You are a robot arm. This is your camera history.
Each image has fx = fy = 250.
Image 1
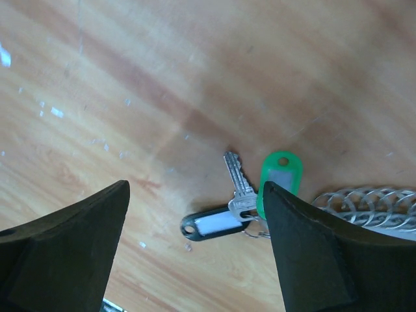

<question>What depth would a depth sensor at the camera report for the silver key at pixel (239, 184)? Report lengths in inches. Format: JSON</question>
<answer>{"value_in": 6.1}</answer>
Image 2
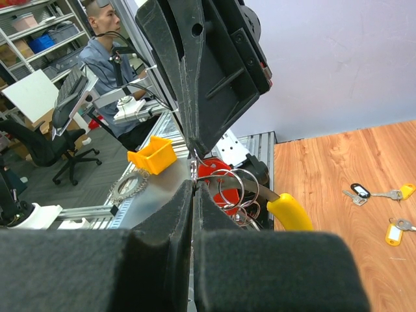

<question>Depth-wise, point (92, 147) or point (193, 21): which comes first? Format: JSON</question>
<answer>{"value": "point (193, 21)"}</answer>
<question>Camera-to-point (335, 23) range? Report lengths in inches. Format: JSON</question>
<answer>{"value_in": 24.2}</answer>
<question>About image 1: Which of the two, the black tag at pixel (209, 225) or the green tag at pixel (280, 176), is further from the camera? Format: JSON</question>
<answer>{"value": "black tag"}</answer>
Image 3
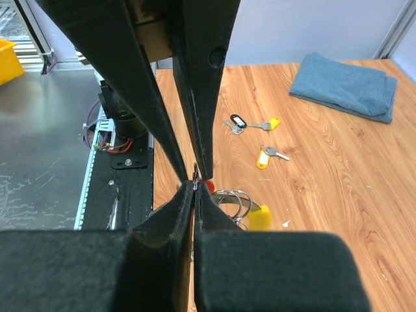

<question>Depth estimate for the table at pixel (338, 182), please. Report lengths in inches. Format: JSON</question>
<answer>{"value_in": 19.2}</answer>
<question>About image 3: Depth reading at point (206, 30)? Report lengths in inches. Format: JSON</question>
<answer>{"value_in": 3.6}</answer>
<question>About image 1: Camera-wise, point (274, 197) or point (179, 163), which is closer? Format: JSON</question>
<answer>{"value": "point (274, 197)"}</answer>
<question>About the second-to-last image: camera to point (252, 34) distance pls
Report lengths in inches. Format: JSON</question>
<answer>{"value_in": 7.3}</answer>
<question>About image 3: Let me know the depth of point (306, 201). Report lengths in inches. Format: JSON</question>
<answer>{"value_in": 18.2}</answer>
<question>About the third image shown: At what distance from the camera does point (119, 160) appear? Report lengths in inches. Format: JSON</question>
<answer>{"value_in": 19.8}</answer>
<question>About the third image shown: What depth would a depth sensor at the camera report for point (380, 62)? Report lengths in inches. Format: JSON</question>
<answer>{"value_in": 29.8}</answer>
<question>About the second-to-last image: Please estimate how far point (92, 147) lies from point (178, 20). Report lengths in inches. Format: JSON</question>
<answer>{"value_in": 156.8}</answer>
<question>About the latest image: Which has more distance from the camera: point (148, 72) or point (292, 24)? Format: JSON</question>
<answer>{"value": "point (292, 24)"}</answer>
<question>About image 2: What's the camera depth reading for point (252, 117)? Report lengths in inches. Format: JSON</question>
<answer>{"value_in": 32.9}</answer>
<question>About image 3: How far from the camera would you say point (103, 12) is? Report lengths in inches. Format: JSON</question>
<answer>{"value_in": 2.9}</answer>
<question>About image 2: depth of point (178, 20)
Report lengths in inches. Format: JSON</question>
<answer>{"value_in": 6.6}</answer>
